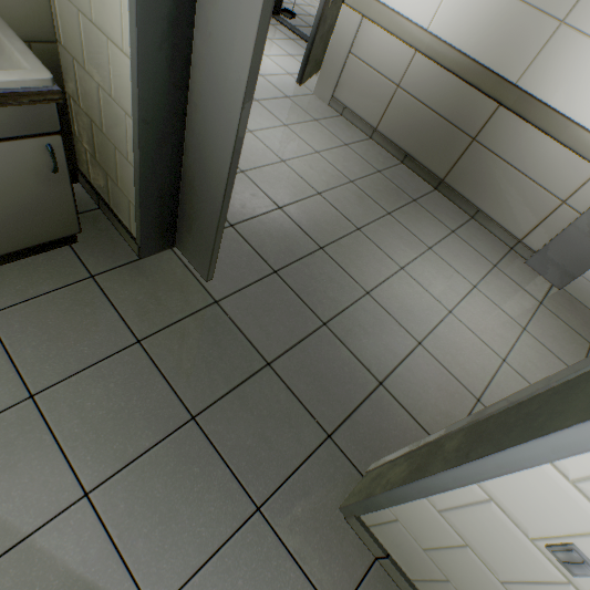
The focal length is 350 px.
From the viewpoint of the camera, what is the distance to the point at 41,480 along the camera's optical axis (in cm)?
140

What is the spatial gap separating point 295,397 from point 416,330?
1.10m

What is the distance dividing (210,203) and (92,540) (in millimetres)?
1518

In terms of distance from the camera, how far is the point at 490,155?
3.48 meters

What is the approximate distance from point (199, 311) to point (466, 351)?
1.89m

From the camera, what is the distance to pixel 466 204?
3803 millimetres

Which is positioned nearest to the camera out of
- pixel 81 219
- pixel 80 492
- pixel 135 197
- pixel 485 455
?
pixel 485 455

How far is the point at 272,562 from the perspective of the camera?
1486mm

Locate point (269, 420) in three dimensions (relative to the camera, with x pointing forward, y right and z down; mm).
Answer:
(1833, -134, 642)

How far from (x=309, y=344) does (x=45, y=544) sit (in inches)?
57.9

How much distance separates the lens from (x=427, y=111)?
3695 millimetres

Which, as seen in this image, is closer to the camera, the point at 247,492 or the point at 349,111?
the point at 247,492

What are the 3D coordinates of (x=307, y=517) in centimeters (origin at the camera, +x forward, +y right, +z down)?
(163, 5, 101)

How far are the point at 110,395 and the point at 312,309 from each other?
50.1 inches

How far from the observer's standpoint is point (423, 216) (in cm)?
353

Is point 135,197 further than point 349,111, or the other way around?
point 349,111

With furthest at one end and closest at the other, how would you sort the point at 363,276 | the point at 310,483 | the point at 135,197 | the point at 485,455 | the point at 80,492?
1. the point at 363,276
2. the point at 135,197
3. the point at 310,483
4. the point at 80,492
5. the point at 485,455

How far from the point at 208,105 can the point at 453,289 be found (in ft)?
7.76

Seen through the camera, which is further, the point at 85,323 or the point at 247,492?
the point at 85,323

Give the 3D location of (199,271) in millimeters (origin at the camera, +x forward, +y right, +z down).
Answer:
(2219, -604, -149)

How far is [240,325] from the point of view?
2110 millimetres

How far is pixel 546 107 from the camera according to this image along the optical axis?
3.01m

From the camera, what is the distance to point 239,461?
65.9 inches
